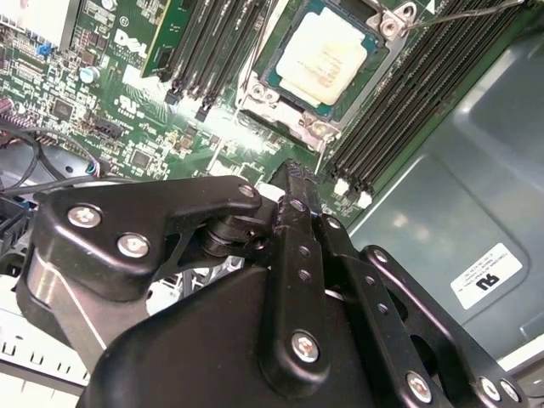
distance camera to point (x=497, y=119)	19 cm.
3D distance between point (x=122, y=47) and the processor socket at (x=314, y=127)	13 cm.
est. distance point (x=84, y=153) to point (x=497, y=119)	27 cm.
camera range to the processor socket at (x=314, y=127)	22 cm.
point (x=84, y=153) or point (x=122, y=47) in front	Point (x=122, y=47).
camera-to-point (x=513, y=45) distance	20 cm.
